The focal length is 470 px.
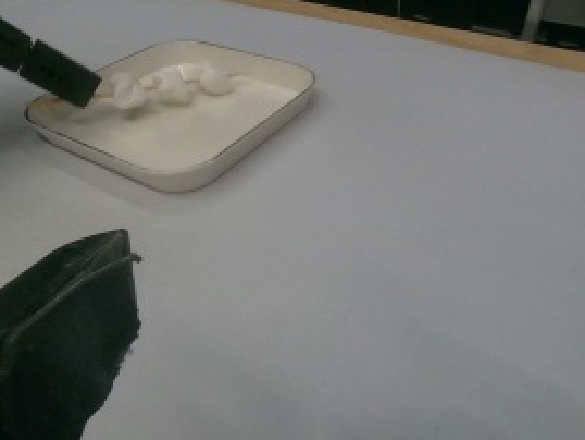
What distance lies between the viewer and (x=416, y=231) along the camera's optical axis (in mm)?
230

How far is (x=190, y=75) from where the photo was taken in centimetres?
37.6

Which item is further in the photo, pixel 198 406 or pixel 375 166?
pixel 375 166

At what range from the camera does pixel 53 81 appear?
0.28 m

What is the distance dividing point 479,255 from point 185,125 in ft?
0.67

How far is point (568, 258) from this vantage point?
0.21m

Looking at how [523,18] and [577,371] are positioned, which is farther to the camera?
[523,18]

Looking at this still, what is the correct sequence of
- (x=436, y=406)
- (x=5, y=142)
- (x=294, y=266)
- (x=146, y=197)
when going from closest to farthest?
(x=436, y=406)
(x=294, y=266)
(x=146, y=197)
(x=5, y=142)

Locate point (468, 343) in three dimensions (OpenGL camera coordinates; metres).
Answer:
(0.069, -0.048, -0.181)

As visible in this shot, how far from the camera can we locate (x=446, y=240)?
225mm

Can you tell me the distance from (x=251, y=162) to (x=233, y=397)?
0.489 ft

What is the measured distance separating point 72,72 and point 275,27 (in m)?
0.22

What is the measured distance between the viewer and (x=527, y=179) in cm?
25.7

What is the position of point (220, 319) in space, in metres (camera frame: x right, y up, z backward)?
(-0.029, -0.041, -0.198)

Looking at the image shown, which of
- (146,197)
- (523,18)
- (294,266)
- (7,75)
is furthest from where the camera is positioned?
(523,18)

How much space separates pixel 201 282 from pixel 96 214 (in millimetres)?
80

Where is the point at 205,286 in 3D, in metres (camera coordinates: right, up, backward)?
(-0.038, -0.029, -0.211)

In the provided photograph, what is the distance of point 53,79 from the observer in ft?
0.93

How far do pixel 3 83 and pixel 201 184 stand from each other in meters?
0.23

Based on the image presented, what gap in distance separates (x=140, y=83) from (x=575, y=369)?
0.33 m

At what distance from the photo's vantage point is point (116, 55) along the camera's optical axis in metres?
0.42

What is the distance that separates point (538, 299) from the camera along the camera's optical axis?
19.5cm

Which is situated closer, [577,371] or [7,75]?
[577,371]
